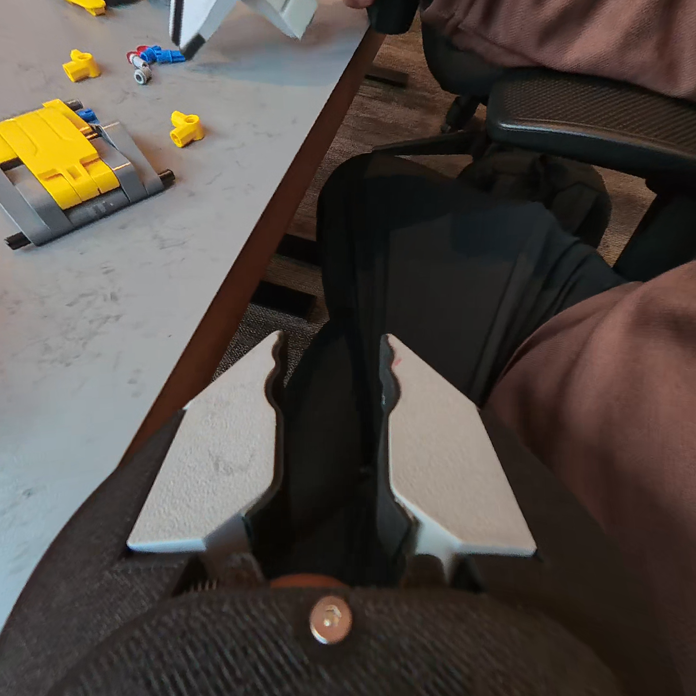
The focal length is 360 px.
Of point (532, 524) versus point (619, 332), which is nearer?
point (532, 524)

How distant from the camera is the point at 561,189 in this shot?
61.9cm

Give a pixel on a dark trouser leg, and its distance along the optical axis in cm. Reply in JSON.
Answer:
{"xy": [439, 267], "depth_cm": 27.4}

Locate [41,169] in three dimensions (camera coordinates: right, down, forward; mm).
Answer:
(-116, -67, 135)

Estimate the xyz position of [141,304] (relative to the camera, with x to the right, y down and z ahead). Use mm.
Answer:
(-77, -16, 132)

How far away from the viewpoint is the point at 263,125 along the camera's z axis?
0.195 meters

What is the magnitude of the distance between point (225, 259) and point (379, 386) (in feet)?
0.420

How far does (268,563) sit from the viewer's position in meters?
0.182

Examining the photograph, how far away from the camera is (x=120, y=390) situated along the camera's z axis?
0.114 meters

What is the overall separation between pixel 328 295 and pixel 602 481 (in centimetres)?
21.9

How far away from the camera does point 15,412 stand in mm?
107

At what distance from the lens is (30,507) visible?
9.4 centimetres

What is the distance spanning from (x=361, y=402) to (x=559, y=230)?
220 mm

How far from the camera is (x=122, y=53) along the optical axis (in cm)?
21.6

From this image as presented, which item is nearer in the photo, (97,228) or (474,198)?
(97,228)

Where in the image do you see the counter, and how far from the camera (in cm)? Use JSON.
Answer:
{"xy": [62, 359], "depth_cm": 11.7}

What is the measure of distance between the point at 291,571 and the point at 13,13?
0.373 meters

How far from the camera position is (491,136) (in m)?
0.242

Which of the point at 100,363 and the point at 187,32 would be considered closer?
the point at 100,363
